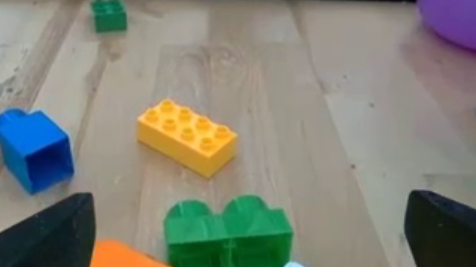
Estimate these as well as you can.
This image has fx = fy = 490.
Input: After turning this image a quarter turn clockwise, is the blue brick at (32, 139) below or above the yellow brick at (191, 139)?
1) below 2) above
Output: 2) above
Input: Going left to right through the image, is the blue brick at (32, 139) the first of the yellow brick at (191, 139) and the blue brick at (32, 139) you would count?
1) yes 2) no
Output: 1) yes
